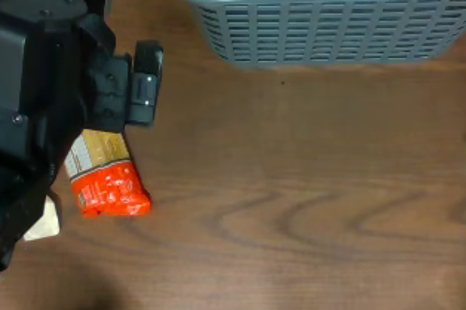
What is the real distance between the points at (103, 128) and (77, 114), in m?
0.065
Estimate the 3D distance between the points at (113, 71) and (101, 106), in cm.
3.1
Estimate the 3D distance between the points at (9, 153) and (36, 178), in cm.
2.4
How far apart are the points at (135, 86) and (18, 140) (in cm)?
15.6
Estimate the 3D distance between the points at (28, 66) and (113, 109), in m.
0.147
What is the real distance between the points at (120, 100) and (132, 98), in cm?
2.3
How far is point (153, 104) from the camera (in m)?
0.535
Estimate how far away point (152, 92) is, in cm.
53.0
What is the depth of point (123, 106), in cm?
51.3
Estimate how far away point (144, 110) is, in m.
0.537
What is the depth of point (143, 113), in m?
0.539
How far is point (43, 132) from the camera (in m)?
0.401
